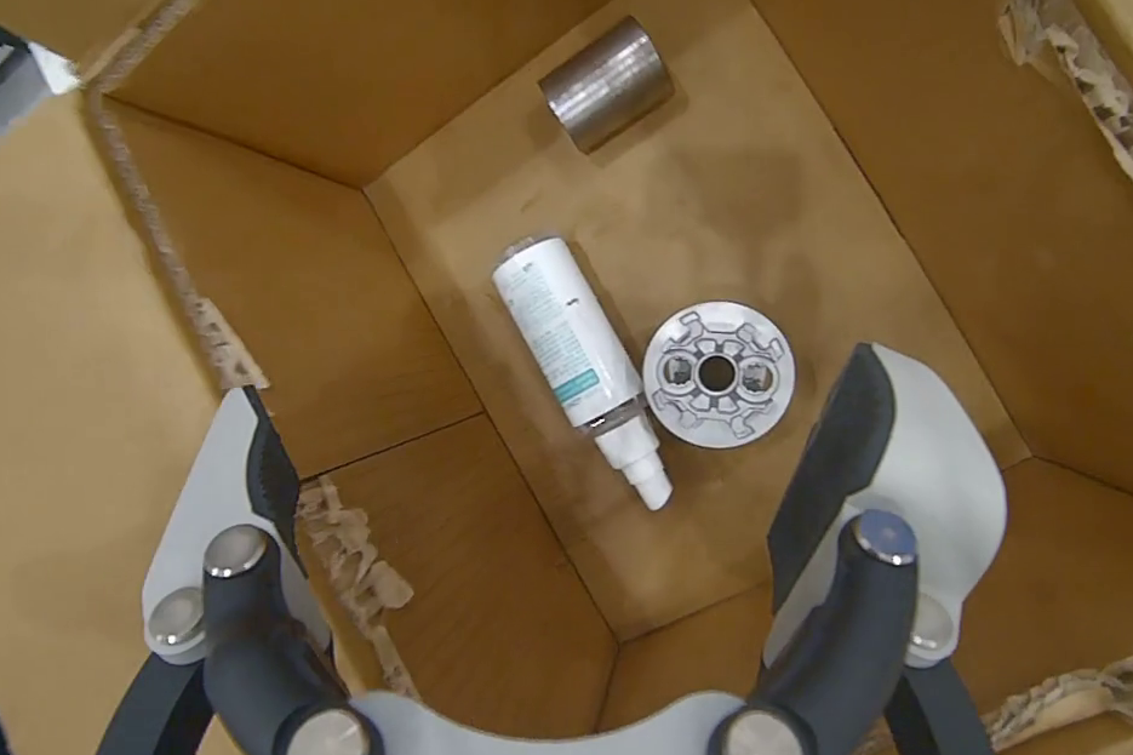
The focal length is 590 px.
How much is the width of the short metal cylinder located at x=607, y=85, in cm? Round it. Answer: roughly 5cm
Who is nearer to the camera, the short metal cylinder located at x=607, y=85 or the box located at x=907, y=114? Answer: the box
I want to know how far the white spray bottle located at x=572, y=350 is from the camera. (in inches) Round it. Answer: roughly 10in
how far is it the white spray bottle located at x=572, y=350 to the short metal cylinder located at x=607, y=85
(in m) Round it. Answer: roughly 0.12m
